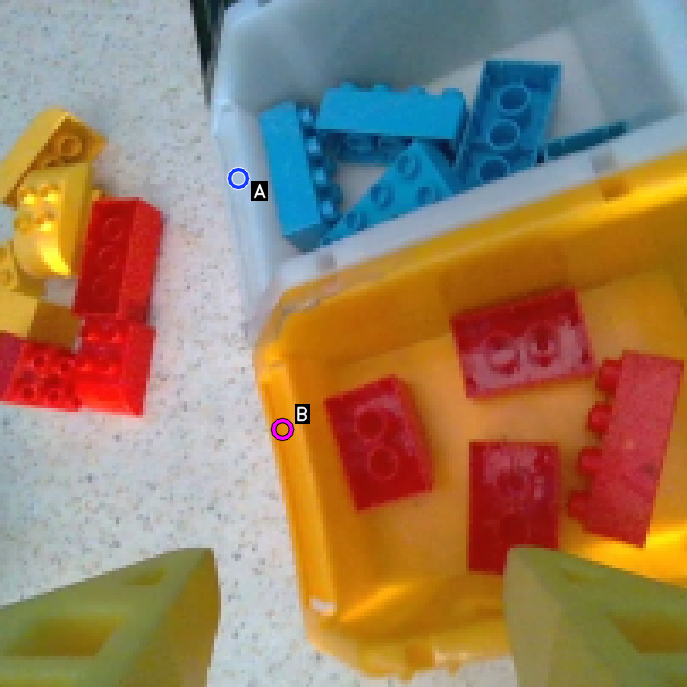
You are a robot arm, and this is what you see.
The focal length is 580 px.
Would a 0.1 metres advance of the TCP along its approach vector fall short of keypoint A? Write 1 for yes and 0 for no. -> 1
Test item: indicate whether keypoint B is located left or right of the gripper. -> Left.
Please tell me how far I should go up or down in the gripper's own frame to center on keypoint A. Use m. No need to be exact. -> Up 0.03 metres.
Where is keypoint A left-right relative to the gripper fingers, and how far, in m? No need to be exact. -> Left 0.05 metres.
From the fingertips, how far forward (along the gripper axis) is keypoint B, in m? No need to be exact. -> 0.13 metres.
